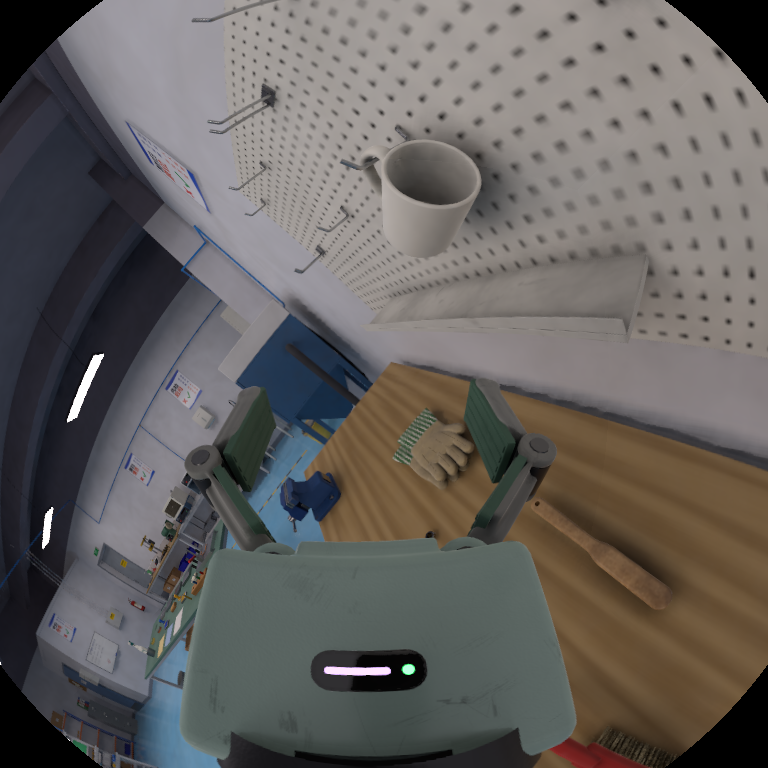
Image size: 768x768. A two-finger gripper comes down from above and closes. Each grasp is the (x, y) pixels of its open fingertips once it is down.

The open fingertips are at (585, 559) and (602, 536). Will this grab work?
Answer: Yes

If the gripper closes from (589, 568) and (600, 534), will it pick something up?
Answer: Yes

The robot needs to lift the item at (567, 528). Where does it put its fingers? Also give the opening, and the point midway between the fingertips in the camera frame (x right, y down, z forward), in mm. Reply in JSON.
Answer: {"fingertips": [[587, 566], [610, 537]], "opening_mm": 49, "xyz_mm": [291, 228, 263]}

